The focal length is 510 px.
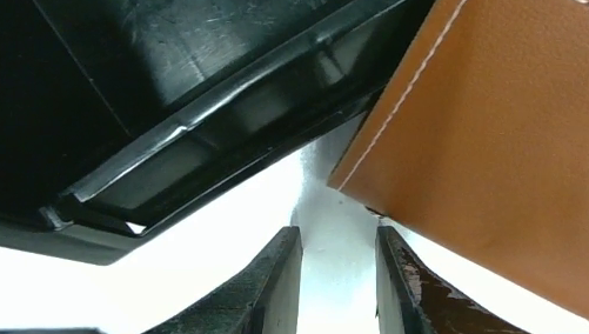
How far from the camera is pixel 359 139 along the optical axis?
11.9 centimetres

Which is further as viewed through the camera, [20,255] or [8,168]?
[20,255]

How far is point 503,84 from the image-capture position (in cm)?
9.7

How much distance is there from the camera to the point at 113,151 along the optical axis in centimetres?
11.2

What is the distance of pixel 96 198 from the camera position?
0.11m

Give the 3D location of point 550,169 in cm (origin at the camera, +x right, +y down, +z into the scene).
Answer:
(5.6, 0.1, 10.7)

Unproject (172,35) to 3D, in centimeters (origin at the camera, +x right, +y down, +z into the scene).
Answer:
(-3.3, -3.6, 14.4)

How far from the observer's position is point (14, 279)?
174 millimetres

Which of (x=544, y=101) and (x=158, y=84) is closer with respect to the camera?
(x=544, y=101)

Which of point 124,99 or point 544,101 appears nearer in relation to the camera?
point 544,101

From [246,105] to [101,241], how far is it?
0.160 feet

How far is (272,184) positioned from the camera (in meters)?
0.15

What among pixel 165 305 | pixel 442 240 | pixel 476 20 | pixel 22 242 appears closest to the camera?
pixel 476 20

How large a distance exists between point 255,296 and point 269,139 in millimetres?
37

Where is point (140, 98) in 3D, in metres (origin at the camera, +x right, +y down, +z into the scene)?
(-0.043, -0.020, 0.150)

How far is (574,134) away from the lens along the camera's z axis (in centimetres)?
9.9

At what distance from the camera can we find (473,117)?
4.11 inches

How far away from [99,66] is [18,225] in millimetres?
59

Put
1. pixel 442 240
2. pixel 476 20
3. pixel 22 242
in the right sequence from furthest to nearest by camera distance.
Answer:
1. pixel 442 240
2. pixel 22 242
3. pixel 476 20

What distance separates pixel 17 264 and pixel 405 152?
13.3 centimetres

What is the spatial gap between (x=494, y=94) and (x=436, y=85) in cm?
1.2

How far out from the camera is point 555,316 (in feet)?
0.48

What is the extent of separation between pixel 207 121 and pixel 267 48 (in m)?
0.04
